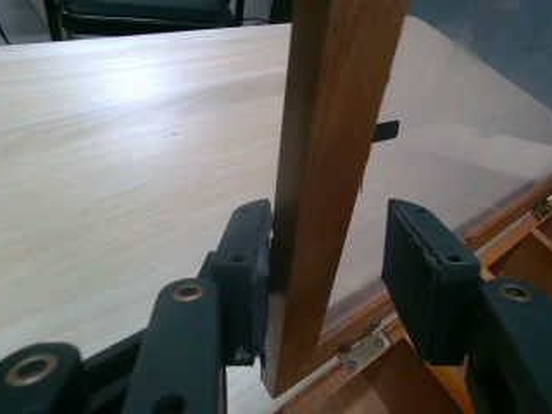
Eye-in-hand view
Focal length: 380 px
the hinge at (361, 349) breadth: 1.1 cm
